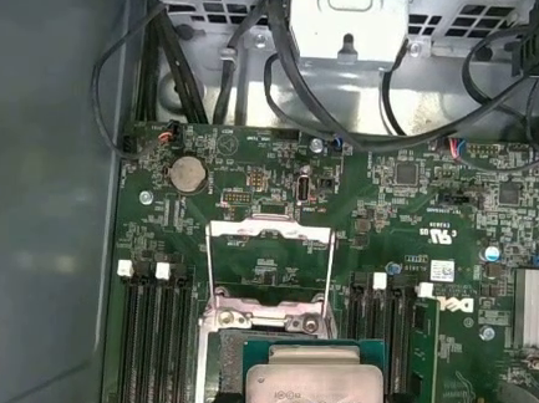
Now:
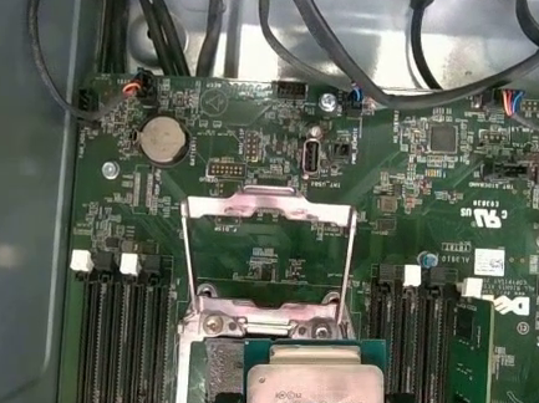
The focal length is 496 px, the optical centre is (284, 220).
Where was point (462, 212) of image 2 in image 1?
[421, 231]
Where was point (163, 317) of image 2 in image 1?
[187, 313]
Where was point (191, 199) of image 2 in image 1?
[212, 223]
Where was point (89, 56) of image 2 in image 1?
[128, 106]
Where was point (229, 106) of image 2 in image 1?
[239, 148]
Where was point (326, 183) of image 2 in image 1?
[315, 208]
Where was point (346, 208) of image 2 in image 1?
[328, 230]
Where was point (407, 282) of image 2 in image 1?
[376, 286]
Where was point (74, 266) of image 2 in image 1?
[119, 272]
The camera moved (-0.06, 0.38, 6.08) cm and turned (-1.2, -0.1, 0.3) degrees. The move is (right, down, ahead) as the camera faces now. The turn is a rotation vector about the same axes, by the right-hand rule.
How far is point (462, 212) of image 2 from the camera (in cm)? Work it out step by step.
In image 1: (421, 231)
Lens distortion: small
Corrected for the turn = (421, 231) rotated by (1.2, 0.1, -0.3) degrees = (422, 220)
Shift in x = 422 - 462 = -40 px
Pixels from centre = 422 - 284 = 138 px
Depth = (focal length * move right - pixels from centre * move ahead) / shift = (496 * (-0.06) - 138 * 6.08) / (-40) = (-29.76 - 839.04) / (-40) = -868.8 / (-40) = 21.7 cm
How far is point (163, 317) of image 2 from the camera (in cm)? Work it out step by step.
In image 1: (187, 313)
Lens distortion: small
Corrected for the turn = (187, 313) rotated by (1.2, 0.1, -0.3) degrees = (189, 303)
Shift in x = 189 - 163 = 26 px
Pixels from centre = 189 - 284 = -95 px
Depth = (focal length * move right - pixels from centre * move ahead) / shift = (496 * (-0.06) - (-95) * 6.08) / 26 = (-29.76 - (-577.6)) / 26 = 547.84 / 26 = 21.1 cm
